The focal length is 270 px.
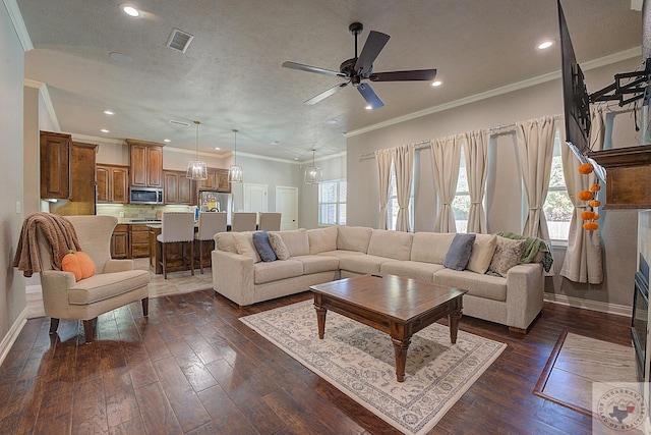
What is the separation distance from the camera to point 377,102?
3.28 m

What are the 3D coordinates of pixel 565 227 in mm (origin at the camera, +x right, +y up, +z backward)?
(3180, -135, -3643)

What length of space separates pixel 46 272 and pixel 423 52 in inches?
174

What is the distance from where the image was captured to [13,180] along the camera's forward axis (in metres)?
2.66

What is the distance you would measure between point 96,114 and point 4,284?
4.11 meters

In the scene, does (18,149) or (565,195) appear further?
(565,195)

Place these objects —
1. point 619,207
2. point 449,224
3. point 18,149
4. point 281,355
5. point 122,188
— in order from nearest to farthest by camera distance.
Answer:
point 619,207 → point 281,355 → point 18,149 → point 449,224 → point 122,188

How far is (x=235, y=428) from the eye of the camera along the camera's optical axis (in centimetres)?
152

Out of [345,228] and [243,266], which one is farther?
[345,228]

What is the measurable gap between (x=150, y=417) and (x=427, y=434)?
1.58 metres

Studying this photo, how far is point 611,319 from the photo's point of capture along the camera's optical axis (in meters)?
3.08

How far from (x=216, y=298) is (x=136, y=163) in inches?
205

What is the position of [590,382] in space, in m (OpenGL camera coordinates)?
(1.87, -1.16, -1.94)

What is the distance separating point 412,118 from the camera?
5246 mm

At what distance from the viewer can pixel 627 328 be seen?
9.30ft

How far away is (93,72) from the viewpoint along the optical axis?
367 centimetres

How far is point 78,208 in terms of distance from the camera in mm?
5855

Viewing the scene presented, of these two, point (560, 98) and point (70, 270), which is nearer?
point (70, 270)

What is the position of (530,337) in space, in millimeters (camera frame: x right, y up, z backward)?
(1974, -1156, -2643)

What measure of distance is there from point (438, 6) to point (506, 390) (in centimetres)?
311

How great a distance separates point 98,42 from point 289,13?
2168 mm

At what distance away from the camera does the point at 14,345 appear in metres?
2.39

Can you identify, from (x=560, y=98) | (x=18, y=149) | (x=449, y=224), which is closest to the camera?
(x=18, y=149)
